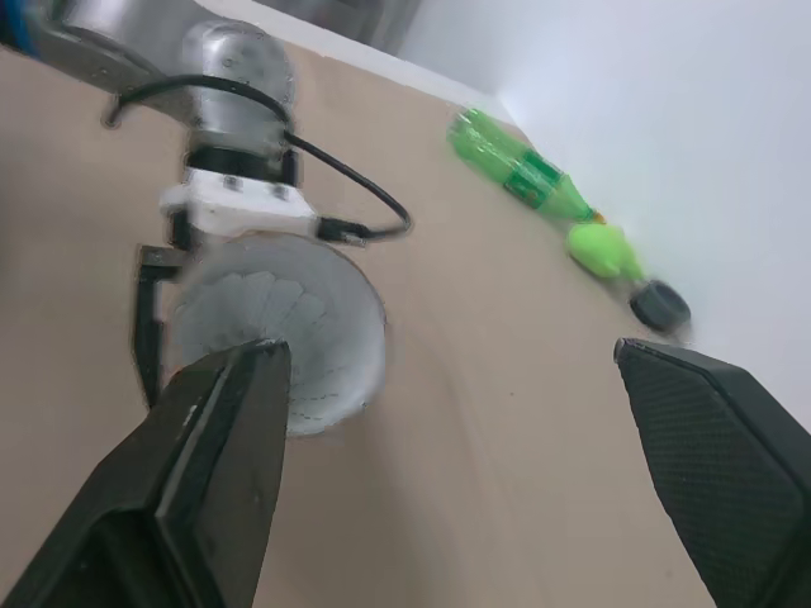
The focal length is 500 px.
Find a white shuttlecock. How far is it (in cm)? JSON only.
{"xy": [285, 288], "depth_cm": 15.9}
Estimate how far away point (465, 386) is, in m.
0.390
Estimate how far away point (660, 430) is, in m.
0.086
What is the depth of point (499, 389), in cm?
40.7
